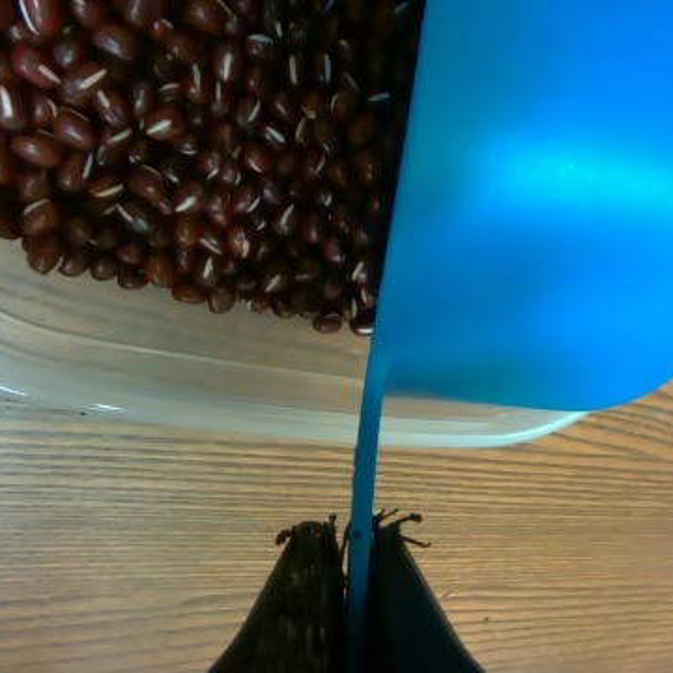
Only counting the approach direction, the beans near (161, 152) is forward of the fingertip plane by five centimetres.
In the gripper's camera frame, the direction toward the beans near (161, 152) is up.
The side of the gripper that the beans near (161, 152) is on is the left.
